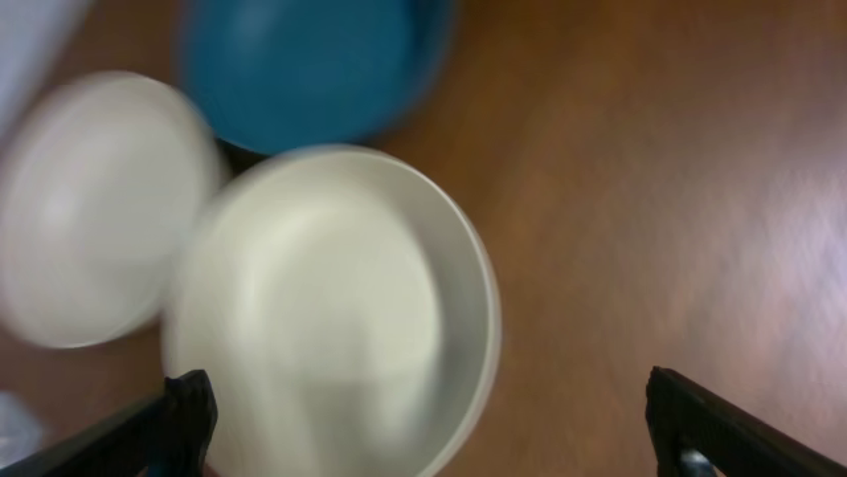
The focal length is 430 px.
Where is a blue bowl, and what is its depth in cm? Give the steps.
Pixel: (307, 70)
Opposite edges: (180, 77), (434, 77)
Apparent span = 434 - 180 = 254 px
Actual span ≈ 18.0 cm
Depth = focal length · actual span / apparent span = 430 · 18.0 / 254 = 30.5 cm
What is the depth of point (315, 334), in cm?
28.5
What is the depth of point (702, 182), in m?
0.24
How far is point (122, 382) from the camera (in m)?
0.32
